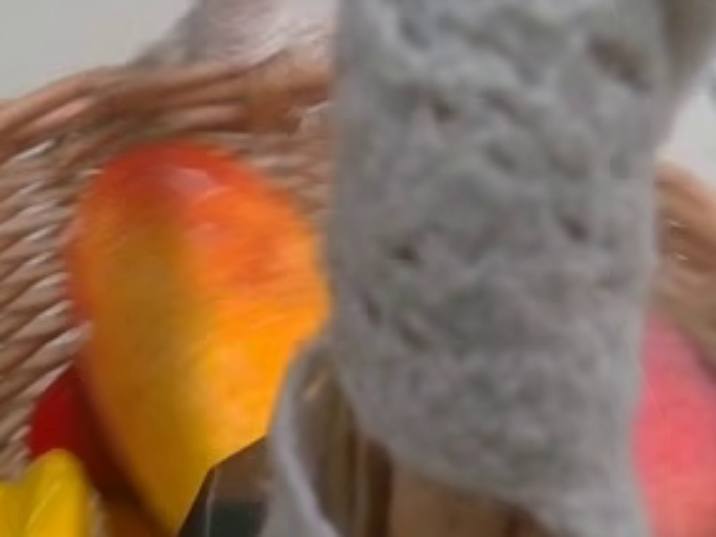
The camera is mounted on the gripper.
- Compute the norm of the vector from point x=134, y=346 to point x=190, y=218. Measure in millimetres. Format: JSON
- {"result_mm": 27}
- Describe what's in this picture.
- A blurry close-up of a wicker basket holding a red, orange and yellow mango-like fruit and other red and yellow items, partly blocked by a textured grey fabric.
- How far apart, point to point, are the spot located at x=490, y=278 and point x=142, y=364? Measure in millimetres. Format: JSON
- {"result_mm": 124}
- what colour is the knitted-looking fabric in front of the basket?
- Grey
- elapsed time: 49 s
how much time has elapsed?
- 49 s
